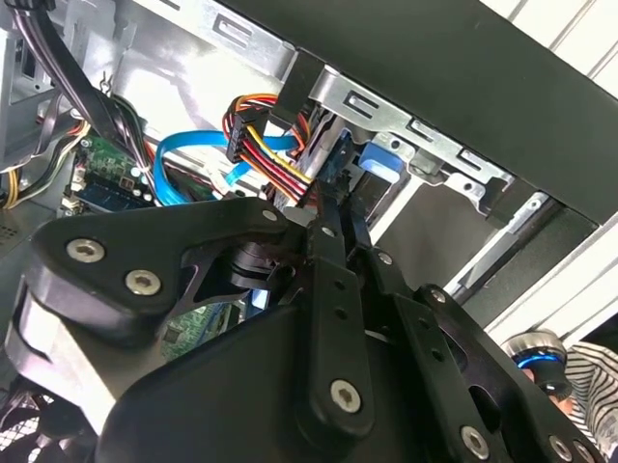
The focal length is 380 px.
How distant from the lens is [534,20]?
267mm

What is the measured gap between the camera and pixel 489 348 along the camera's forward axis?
0.10 m

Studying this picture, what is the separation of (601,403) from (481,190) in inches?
29.37

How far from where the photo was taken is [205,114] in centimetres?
30.3

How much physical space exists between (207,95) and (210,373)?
0.882 feet

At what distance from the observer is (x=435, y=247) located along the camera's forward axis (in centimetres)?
22.4

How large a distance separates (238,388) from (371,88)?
0.318 feet

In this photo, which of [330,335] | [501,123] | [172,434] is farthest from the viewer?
[501,123]

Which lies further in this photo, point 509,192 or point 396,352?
point 509,192

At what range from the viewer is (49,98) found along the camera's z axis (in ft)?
0.75

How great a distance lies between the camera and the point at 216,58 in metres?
0.28

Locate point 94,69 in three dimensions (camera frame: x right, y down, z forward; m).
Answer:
(-0.129, -0.096, 0.229)

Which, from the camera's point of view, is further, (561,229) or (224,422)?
(561,229)

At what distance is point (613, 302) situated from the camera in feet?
1.29

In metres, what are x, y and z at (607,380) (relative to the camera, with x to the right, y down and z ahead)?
(0.503, 0.255, 0.634)

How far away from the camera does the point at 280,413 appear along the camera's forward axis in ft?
0.22

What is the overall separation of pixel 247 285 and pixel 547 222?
117 mm

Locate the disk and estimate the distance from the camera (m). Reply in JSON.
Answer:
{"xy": [381, 176], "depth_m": 0.152}
